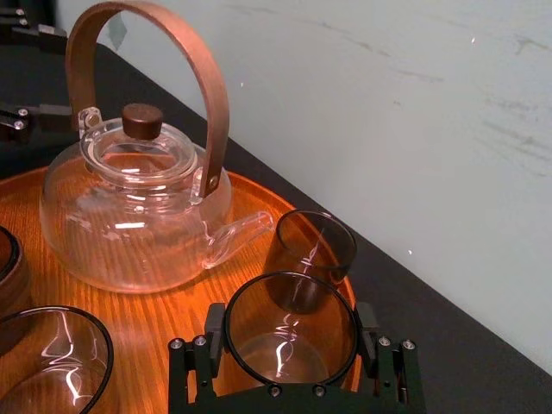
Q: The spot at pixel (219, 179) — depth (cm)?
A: It's about 26.3 centimetres away.
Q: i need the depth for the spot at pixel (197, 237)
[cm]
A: The spot at pixel (197, 237) sits about 24.4 centimetres away.
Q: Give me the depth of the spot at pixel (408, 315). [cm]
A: Estimated at 31.5 centimetres.
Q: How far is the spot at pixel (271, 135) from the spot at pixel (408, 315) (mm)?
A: 274 millimetres or so.
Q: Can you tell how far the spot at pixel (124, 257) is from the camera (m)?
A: That's 0.229 metres.
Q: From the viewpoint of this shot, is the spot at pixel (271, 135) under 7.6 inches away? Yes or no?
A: no
